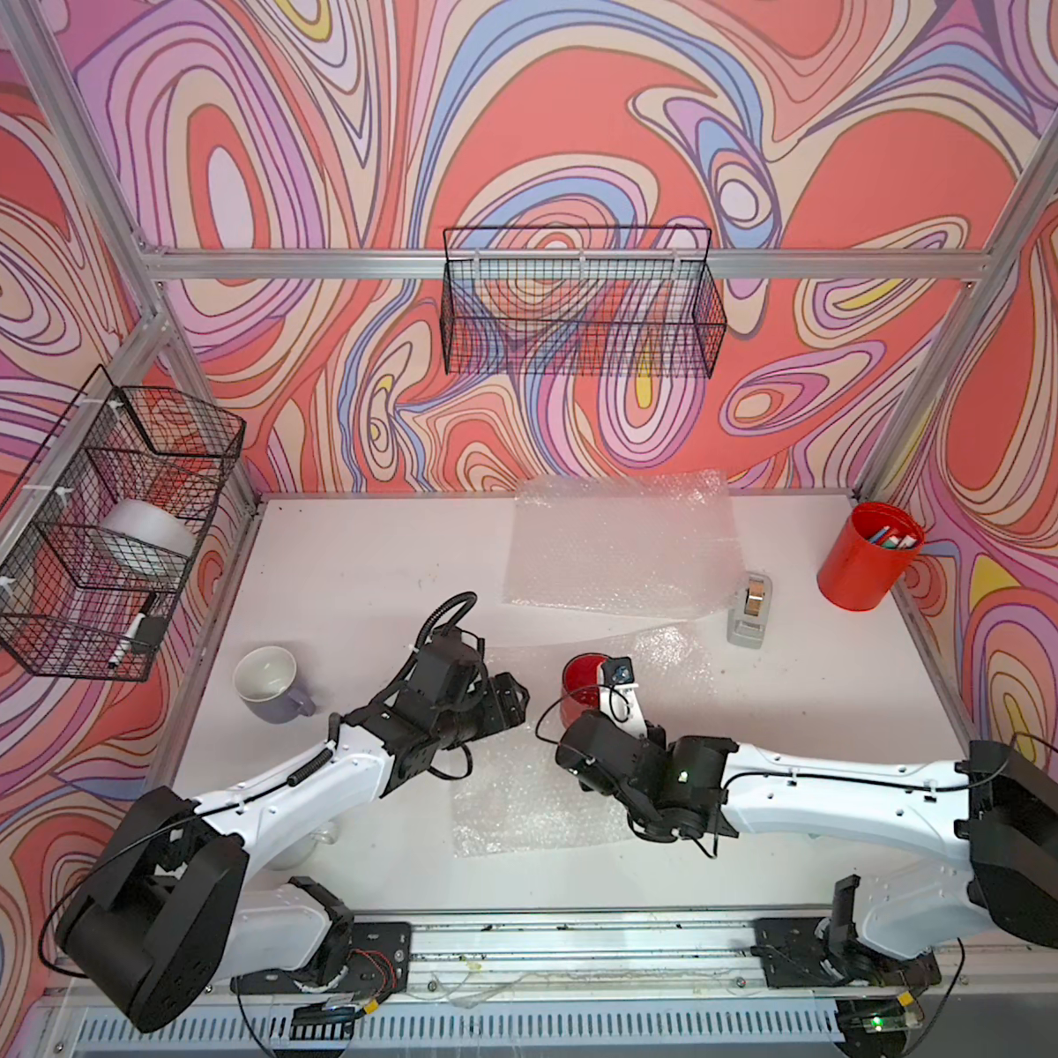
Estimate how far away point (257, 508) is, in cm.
123.5
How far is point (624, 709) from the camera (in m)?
0.710
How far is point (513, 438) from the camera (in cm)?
117.6
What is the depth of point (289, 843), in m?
0.505
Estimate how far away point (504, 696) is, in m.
0.788
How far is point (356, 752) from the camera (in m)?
0.573
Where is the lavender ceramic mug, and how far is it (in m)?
(265, 679), 0.979 m
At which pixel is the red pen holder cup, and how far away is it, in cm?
(864, 567), 98.8 cm
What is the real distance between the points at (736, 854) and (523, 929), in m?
0.282
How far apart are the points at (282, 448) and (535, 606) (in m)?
0.556
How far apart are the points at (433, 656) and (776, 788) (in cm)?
34.2
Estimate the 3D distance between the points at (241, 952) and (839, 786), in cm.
49.2
